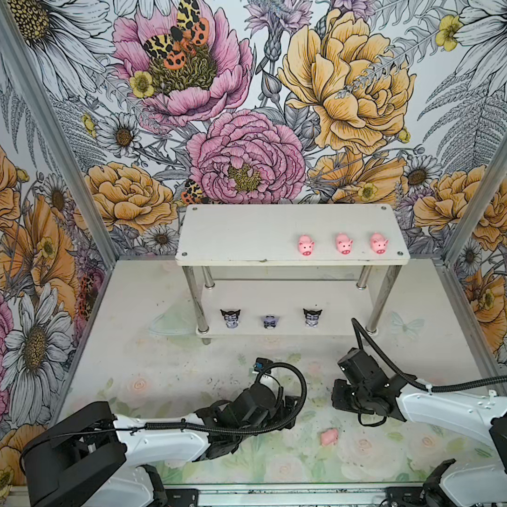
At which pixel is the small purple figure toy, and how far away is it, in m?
(269, 322), 0.940 m
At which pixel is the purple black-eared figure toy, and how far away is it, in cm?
(231, 321), 94.2 cm
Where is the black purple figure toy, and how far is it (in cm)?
(311, 317), 94.2 cm
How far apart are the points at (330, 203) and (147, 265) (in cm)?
64.4
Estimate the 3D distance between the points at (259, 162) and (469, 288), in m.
0.80
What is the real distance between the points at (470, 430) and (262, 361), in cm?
39.2
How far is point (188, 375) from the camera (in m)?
0.95
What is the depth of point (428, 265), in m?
1.24
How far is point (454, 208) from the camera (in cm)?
113.2
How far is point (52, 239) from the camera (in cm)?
92.4
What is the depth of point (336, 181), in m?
1.05
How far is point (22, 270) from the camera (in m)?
0.81
